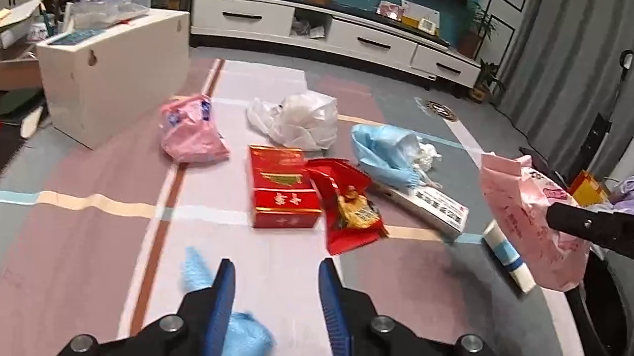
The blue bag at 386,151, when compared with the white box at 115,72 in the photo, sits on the right.
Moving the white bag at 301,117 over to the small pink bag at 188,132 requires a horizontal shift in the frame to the left.
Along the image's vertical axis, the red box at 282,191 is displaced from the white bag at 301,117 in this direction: down.
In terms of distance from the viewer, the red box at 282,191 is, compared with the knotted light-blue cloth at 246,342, farther.
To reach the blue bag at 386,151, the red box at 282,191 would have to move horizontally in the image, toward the right.
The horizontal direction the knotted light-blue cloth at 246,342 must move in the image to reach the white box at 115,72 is left.
